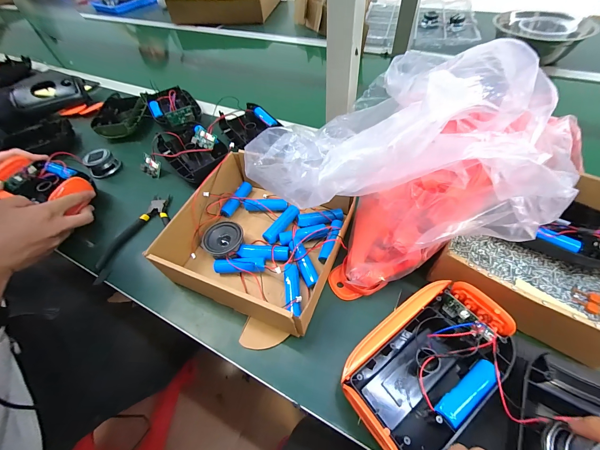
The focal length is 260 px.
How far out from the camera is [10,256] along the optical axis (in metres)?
0.335

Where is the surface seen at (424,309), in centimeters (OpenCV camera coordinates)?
(13.1, 8.8, 27.7)

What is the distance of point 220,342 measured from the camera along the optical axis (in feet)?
1.018

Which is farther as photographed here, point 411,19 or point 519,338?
point 411,19

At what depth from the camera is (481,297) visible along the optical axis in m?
0.258

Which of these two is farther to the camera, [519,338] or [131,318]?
[131,318]

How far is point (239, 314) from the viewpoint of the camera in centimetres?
32.7

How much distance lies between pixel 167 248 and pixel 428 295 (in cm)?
31.2

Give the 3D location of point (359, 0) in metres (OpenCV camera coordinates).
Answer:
(0.075, -0.285, 0.336)

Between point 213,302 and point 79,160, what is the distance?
0.408 meters

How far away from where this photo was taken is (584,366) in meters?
0.265

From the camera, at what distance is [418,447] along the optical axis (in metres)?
0.226

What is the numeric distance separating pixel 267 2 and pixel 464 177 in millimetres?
1128

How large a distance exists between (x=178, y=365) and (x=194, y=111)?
0.564 metres

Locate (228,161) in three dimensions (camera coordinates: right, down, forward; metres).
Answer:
(-0.112, -0.098, 0.410)

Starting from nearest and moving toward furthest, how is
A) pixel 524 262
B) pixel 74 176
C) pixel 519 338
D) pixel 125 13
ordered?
pixel 519 338
pixel 524 262
pixel 74 176
pixel 125 13

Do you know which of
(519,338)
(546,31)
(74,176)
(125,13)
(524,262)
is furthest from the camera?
(125,13)

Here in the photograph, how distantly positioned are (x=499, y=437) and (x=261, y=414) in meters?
0.913

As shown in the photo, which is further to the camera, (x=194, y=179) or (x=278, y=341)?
(x=194, y=179)

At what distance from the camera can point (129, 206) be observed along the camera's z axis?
0.463m

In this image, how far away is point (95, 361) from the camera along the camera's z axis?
457 mm

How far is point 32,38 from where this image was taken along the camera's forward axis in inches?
62.69
